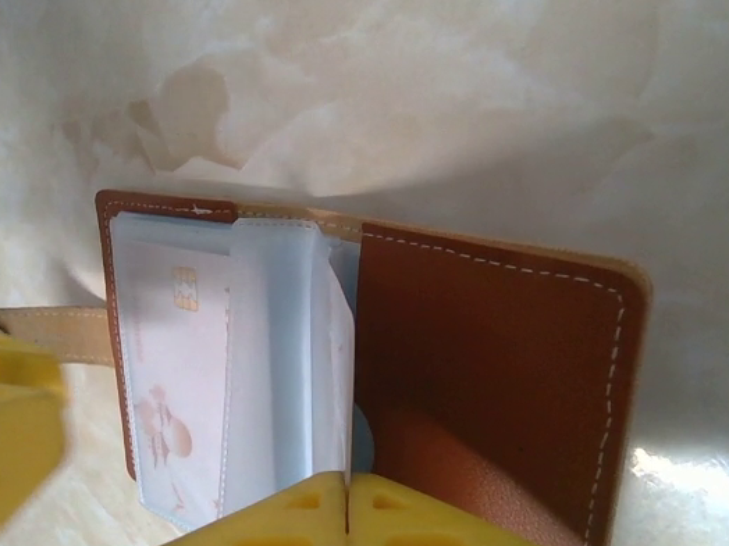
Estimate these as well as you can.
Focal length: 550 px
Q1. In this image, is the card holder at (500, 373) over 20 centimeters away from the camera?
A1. No.

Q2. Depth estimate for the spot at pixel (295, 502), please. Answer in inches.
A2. 3.1 inches.

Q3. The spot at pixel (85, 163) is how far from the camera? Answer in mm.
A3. 177 millimeters.

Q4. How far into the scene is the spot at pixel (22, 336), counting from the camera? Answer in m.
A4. 0.192 meters.

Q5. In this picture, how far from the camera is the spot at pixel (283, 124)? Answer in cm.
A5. 13.4 centimeters.

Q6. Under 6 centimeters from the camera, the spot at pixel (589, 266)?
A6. No.

